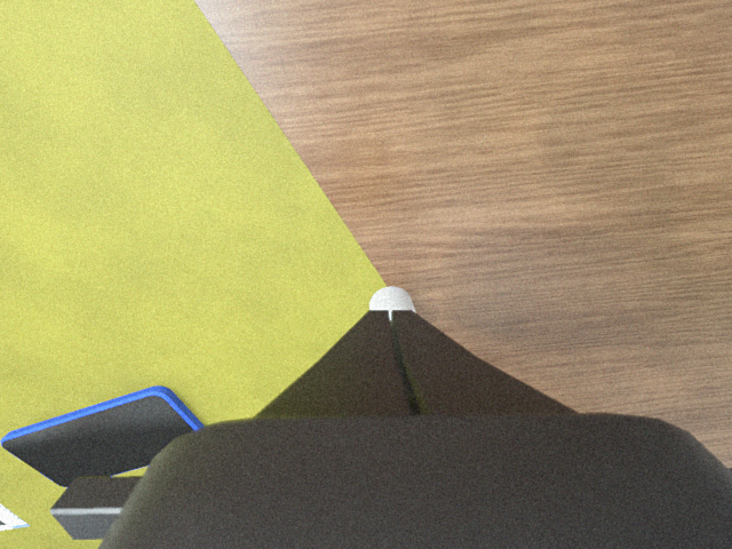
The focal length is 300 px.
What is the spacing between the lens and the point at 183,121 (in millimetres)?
144

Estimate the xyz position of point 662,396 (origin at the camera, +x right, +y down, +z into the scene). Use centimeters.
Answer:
(24.5, 10.1, 24.9)

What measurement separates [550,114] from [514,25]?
0.04 m

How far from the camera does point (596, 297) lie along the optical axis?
20.1cm

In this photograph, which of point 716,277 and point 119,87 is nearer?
point 119,87

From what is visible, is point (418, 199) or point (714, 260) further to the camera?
point (714, 260)

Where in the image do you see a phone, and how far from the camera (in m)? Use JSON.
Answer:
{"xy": [103, 436], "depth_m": 0.229}

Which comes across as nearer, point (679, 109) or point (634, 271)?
point (679, 109)

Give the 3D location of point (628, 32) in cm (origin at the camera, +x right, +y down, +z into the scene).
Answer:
(11.8, -10.9, 13.6)

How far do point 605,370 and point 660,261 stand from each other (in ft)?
0.30

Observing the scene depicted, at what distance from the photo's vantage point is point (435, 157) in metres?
0.16

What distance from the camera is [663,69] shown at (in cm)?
14.3

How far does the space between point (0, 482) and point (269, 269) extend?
1.074ft

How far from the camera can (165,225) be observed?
0.545 feet

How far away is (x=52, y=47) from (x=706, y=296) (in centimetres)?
39.0

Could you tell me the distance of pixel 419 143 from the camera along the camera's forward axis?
0.15m

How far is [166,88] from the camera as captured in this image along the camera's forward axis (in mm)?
138

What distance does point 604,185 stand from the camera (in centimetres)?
16.7
